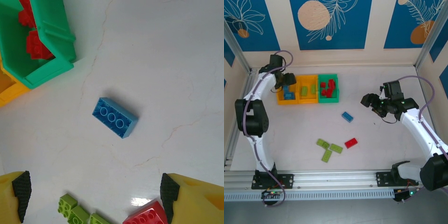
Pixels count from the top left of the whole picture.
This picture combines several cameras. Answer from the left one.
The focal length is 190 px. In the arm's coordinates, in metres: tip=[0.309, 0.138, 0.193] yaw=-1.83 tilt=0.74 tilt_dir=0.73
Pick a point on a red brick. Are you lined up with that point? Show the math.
Red brick: pixel (146, 219)
Where the gripper would land, going straight down: (181, 131)
Gap right in the image ≈ -0.035 m
Gap up in the image ≈ -0.124 m
Image right, in the arm's axes = (cos(yaw), sin(yaw)) = (cos(-1.83), sin(-1.83)) = (-0.256, -0.967)
Image up, in the arm's axes = (-sin(yaw), cos(yaw)) = (0.967, -0.256)
Move = gap right × image right + gap up × image up = -0.035 × (-0.256, -0.967) + (-0.124) × (0.967, -0.256) = (-0.111, 0.066) m
Target = tip + move = (0.309, 0.138) + (-0.111, 0.066) = (0.198, 0.204) m
Length of the move = √((-0.111)² + 0.066²) = 0.129 m
Lined up (within 0.02 m)? 0.129 ≥ 0.02, so no
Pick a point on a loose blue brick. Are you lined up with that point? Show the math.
Loose blue brick: pixel (115, 117)
Where the gripper would land, going straight down: (181, 131)
Gap right in the image ≈ -0.084 m
Gap up in the image ≈ 0.014 m
Image right, in the arm's axes = (cos(yaw), sin(yaw)) = (cos(-1.83), sin(-1.83)) = (-0.256, -0.967)
Image up, in the arm's axes = (-sin(yaw), cos(yaw)) = (0.967, -0.256)
Move = gap right × image right + gap up × image up = -0.084 × (-0.256, -0.967) + 0.014 × (0.967, -0.256) = (0.035, 0.078) m
Target = tip + move = (0.309, 0.138) + (0.035, 0.078) = (0.344, 0.216) m
Length of the move = √(0.035² + 0.078²) = 0.085 m
Lined up (within 0.02 m)? 0.085 ≥ 0.02, so no
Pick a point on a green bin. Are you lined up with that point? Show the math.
Green bin: pixel (58, 42)
Where the gripper would land, going straight down: (181, 131)
Gap right in the image ≈ -0.176 m
Gap up in the image ≈ 0.129 m
Image right, in the arm's axes = (cos(yaw), sin(yaw)) = (cos(-1.83), sin(-1.83)) = (-0.256, -0.967)
Image up, in the arm's axes = (-sin(yaw), cos(yaw)) = (0.967, -0.256)
Move = gap right × image right + gap up × image up = -0.176 × (-0.256, -0.967) + 0.129 × (0.967, -0.256) = (0.170, 0.137) m
Target = tip + move = (0.309, 0.138) + (0.170, 0.137) = (0.479, 0.275) m
Length of the move = √(0.170² + 0.137²) = 0.218 m
Lined up (within 0.02 m)? 0.218 ≥ 0.02, so no
